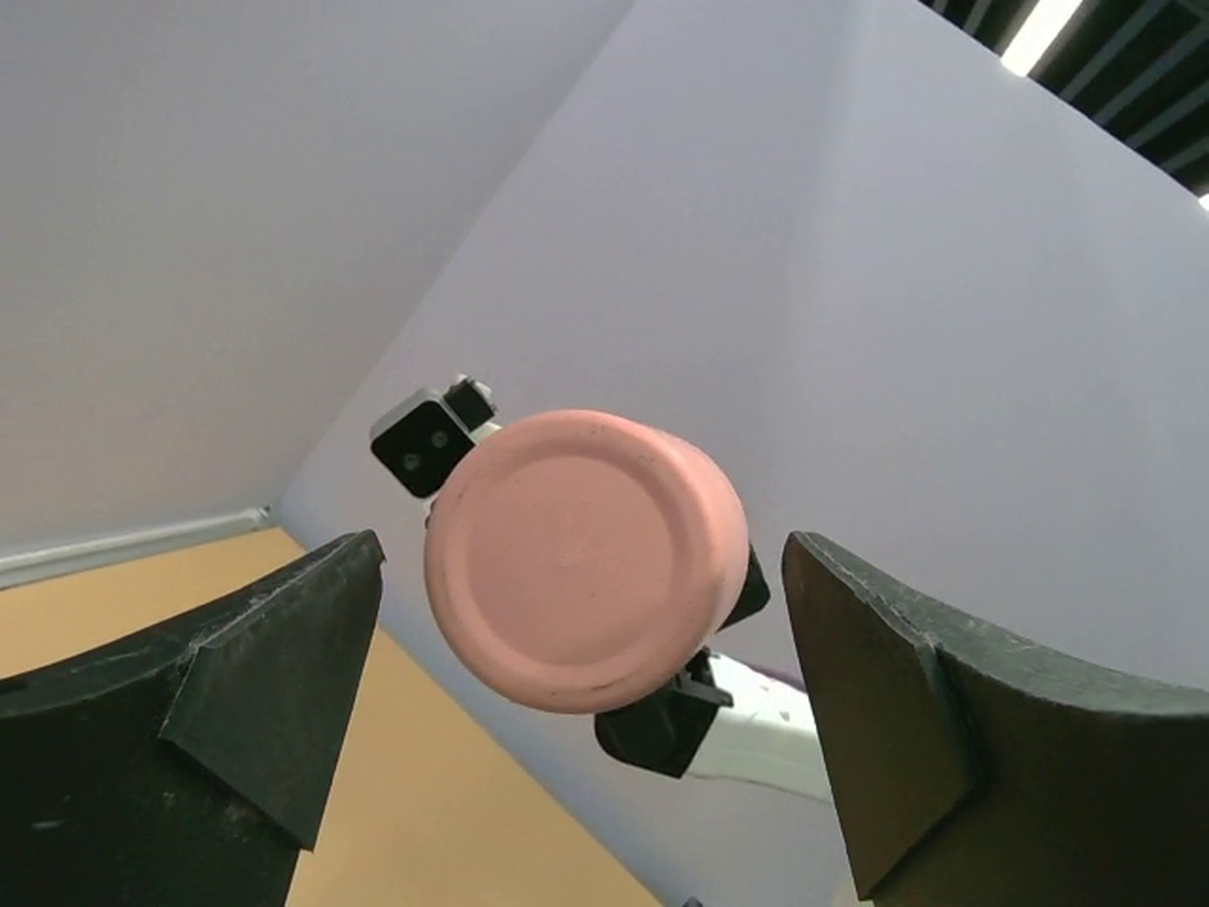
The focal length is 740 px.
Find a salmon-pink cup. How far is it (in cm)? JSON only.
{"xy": [586, 547], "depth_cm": 15.3}
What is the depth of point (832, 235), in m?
0.795
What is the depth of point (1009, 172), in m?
0.745
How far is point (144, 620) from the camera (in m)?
0.710
